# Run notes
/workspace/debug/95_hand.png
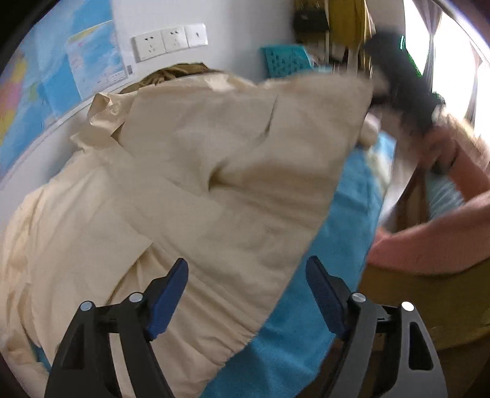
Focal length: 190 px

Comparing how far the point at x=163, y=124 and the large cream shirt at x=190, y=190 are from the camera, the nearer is the large cream shirt at x=190, y=190.
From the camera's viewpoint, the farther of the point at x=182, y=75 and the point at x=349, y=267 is the point at x=182, y=75.
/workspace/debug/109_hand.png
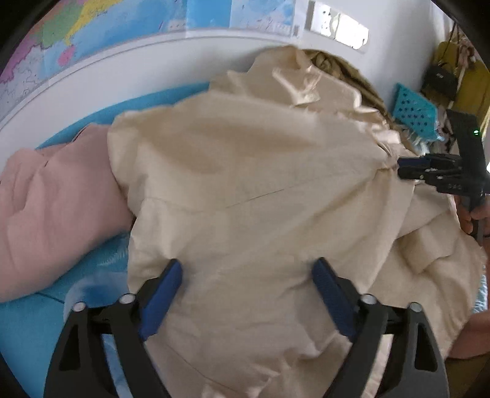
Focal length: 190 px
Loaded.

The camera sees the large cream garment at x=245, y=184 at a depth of 135 mm.
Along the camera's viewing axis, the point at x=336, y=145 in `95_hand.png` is 135 mm out.
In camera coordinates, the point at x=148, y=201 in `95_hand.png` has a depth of 186 mm.
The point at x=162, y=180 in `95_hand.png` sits 202 mm from the camera.
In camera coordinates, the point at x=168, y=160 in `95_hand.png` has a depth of 213 mm.
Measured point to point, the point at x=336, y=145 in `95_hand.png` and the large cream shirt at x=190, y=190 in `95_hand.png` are 147 mm apart.
